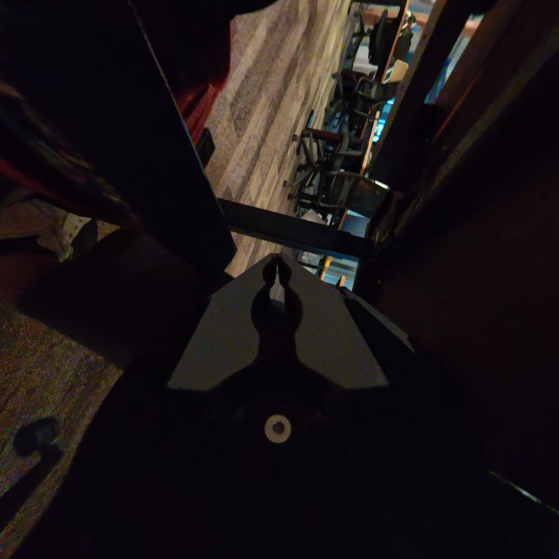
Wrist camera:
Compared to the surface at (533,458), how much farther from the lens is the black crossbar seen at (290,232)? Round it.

52 centimetres

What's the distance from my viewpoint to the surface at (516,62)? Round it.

33 centimetres

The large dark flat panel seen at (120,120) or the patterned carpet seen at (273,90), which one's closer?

the large dark flat panel

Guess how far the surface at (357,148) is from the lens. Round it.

234 centimetres

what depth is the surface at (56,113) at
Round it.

9 centimetres

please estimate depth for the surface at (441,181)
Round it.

35 centimetres

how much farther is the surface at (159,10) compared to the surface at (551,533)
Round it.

14 centimetres

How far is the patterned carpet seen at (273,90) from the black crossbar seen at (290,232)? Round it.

115 centimetres

